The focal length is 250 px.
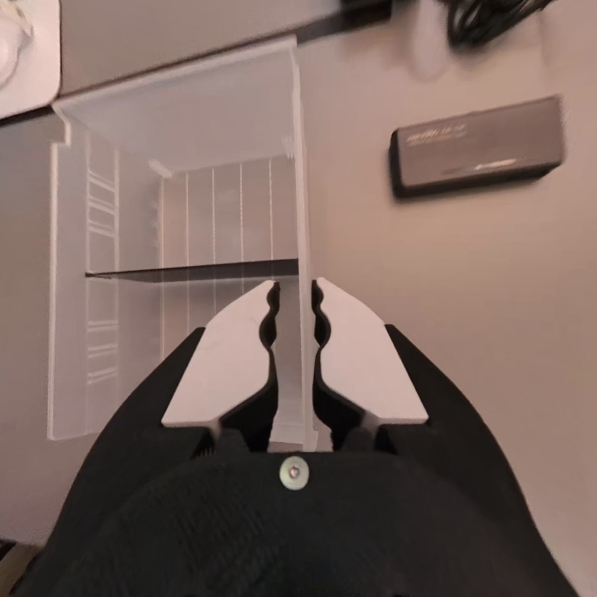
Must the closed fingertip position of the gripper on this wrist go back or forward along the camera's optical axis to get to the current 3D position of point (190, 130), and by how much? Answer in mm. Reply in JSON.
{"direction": "forward", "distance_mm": 97}

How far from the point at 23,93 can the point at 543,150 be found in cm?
63.2

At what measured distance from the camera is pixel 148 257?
285 millimetres

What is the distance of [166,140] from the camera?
9.93 inches

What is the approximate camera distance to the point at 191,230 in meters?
0.294

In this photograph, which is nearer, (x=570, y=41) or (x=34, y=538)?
(x=570, y=41)

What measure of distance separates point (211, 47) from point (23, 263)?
0.379 m

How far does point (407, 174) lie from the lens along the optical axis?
228mm

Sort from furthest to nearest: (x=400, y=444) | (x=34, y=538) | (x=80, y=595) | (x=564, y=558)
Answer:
(x=34, y=538)
(x=564, y=558)
(x=400, y=444)
(x=80, y=595)

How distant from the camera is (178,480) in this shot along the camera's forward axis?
4.9cm

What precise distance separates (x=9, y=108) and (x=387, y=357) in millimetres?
599

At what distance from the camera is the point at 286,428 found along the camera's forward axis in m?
0.264

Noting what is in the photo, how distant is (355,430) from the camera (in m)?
0.060

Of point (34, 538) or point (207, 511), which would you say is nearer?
point (207, 511)

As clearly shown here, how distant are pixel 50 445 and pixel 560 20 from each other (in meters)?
0.719

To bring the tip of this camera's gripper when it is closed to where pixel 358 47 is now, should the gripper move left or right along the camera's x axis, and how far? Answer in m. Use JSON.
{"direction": "right", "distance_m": 0.064}

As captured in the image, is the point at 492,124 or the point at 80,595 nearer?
the point at 80,595

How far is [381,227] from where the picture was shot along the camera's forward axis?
251 mm

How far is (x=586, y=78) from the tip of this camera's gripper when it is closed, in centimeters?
32.4

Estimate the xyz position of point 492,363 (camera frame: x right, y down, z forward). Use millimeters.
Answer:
(176, 59, 226)

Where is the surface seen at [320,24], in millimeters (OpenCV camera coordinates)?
(23, -295, 270)

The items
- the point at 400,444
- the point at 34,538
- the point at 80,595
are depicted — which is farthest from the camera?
the point at 34,538

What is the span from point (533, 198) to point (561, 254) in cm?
5.5

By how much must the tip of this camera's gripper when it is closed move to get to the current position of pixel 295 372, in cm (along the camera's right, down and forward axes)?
(-0.2, 8.5, 11.8)

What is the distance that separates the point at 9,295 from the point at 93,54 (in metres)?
0.349

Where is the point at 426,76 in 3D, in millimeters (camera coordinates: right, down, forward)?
(126, -217, 246)

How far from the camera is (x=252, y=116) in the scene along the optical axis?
22.9 cm
